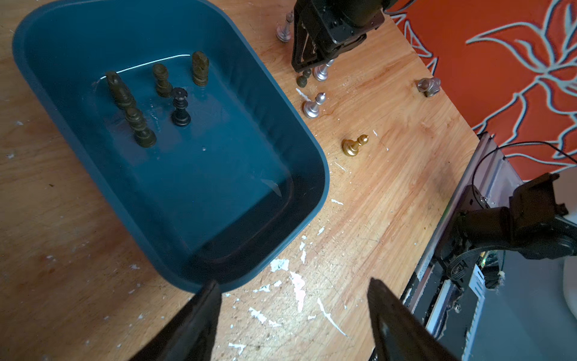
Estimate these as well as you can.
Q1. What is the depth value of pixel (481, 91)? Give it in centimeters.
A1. Roughly 49.4 cm from the viewpoint.

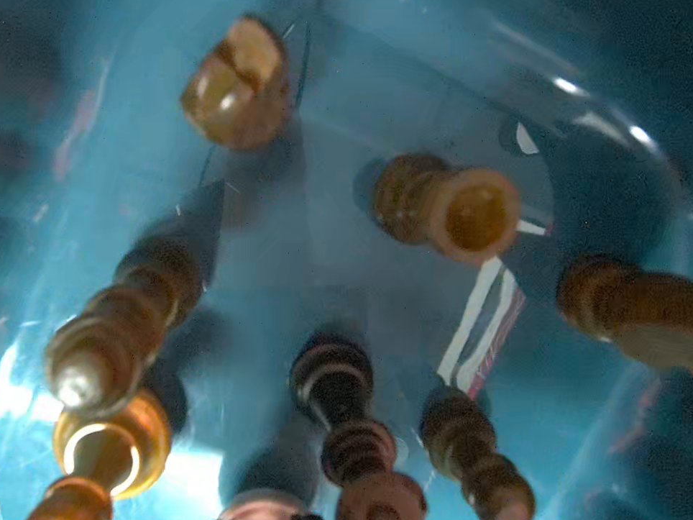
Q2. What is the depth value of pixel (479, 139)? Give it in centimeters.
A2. Roughly 10.7 cm from the viewpoint.

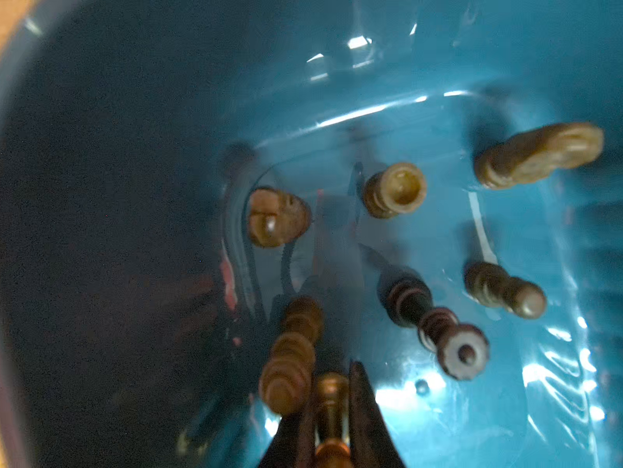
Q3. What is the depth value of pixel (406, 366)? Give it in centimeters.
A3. Roughly 10.4 cm from the viewpoint.

